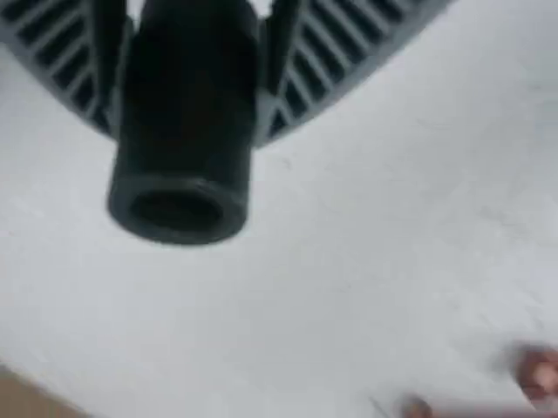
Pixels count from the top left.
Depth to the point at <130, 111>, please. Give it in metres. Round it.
~0.08 metres.
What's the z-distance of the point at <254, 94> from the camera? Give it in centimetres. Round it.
~9 centimetres.
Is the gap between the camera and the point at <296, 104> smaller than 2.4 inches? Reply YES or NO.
NO.
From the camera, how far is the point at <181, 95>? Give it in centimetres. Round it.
~8 centimetres.
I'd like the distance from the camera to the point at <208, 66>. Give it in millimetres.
~82 millimetres.
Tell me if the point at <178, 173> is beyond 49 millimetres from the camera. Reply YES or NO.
YES.
